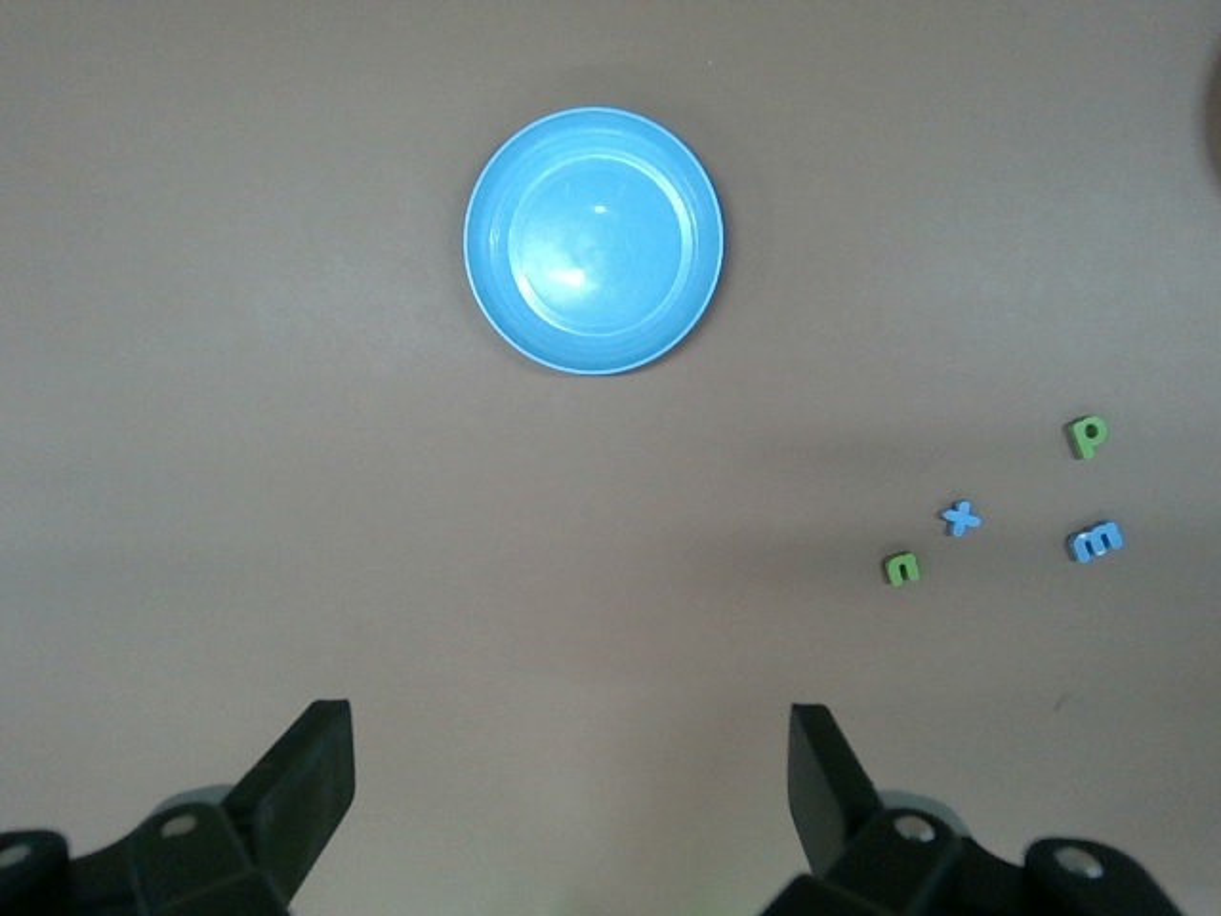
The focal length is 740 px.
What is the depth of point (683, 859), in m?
0.661
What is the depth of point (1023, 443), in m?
0.596
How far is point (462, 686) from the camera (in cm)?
64.6
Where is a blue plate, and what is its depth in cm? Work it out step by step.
Location: (596, 229)
Edges: (593, 107), (593, 373)
Apparent span = 373 − 107 = 266 px
Real span ≈ 19.9 cm
Distance = focal length × real span / apparent span = 740 × 19.9 / 266 = 55.4 cm
